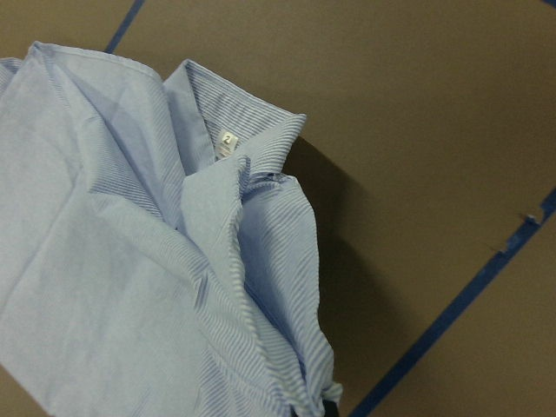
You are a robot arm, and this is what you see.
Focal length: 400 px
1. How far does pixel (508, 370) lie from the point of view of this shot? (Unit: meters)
It's about 0.268 meters away.
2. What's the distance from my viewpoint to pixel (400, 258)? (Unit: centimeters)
It's roughly 29.6 centimeters from the lens.
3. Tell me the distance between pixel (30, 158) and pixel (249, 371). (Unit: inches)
I get 12.6 inches.
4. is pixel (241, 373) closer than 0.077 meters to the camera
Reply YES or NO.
NO
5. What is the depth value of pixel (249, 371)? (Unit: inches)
Around 7.0 inches.
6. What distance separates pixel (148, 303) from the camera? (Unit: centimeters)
Pixel (148, 303) sits about 32.7 centimeters away.
